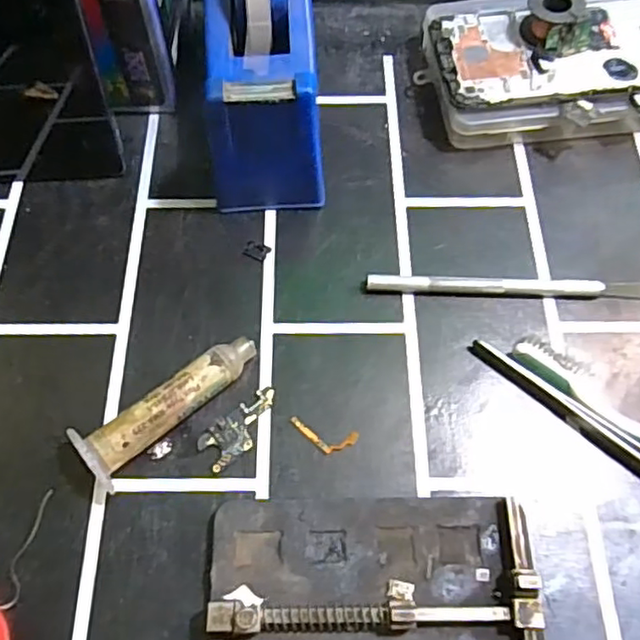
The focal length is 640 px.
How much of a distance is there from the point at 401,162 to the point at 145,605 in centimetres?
25.7

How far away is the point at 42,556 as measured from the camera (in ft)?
0.87

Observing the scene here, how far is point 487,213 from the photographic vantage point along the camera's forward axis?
0.35 metres

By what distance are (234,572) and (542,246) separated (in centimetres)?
22.1

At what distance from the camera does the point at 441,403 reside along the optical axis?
0.30 m

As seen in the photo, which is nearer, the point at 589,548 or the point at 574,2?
the point at 589,548

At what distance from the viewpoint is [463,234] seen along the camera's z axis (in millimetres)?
341

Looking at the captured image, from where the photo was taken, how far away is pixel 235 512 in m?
0.27

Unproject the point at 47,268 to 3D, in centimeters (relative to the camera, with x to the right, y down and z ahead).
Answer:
(-14.1, -2.7, 32.7)

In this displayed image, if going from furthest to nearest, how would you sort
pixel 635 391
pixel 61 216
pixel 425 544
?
pixel 61 216 > pixel 635 391 > pixel 425 544

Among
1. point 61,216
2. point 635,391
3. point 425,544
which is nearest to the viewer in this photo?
point 425,544

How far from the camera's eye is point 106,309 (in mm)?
314

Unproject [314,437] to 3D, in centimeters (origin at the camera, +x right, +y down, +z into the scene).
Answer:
(-0.2, 5.3, 29.0)

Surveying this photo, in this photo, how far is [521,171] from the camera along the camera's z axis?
1.176 ft

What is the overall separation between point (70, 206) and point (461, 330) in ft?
0.71

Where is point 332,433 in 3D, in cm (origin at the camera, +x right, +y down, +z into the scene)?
(0.6, 5.1, 29.0)

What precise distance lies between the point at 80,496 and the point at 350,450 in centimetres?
11.9

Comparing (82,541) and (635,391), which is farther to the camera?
(635,391)

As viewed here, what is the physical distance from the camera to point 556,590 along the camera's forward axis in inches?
10.54

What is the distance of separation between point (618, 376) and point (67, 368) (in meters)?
0.26

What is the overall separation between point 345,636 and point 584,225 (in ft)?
0.77

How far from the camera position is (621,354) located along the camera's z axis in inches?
12.23

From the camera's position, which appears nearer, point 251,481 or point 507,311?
point 251,481
